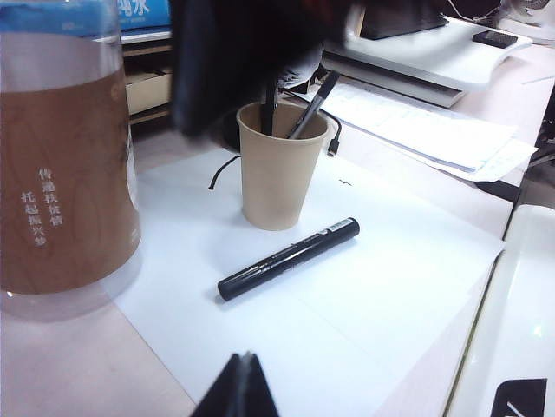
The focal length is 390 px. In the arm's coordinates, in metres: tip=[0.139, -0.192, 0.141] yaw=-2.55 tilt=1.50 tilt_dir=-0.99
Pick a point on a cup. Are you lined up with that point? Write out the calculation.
Cup: at (277, 173)
Spot straight below the gripper: below the picture
Gap right in the picture ≈ 0.008 m
Gap up in the picture ≈ 0.208 m
Picture right, in the arm's axes = (cos(yaw), sin(yaw)) = (cos(-2.55), sin(-2.55)) = (-0.830, -0.558)
Picture up, in the arm's axes = (-sin(yaw), cos(yaw)) = (0.558, -0.830)
Move = gap right × picture right + gap up × picture up = 0.008 × (-0.830, -0.558) + 0.208 × (0.558, -0.830) = (0.109, -0.177) m
Target = tip + move = (0.139, -0.192) + (0.109, -0.177) = (0.248, -0.369) m
Distance to move = √(0.109² + (-0.177)²) = 0.208 m
Lined up (within 0.02 m)? 0.208 ≥ 0.02, so no
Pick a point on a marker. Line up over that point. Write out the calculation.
Marker: at (290, 259)
Spot straight below the gripper: below the picture
Gap right in the picture ≈ 0.024 m
Gap up in the picture ≈ 0.174 m
Picture right, in the arm's axes = (cos(yaw), sin(yaw)) = (cos(-2.55), sin(-2.55)) = (-0.830, -0.558)
Picture up, in the arm's axes = (-sin(yaw), cos(yaw)) = (0.558, -0.830)
Move = gap right × picture right + gap up × picture up = 0.024 × (-0.830, -0.558) + 0.174 × (0.558, -0.830) = (0.077, -0.158) m
Target = tip + move = (0.139, -0.192) + (0.077, -0.158) = (0.216, -0.350) m
Distance to move = √(0.077² + (-0.158)²) = 0.176 m
Lined up already (within 0.02 m)? 0.176 ≥ 0.02, so no
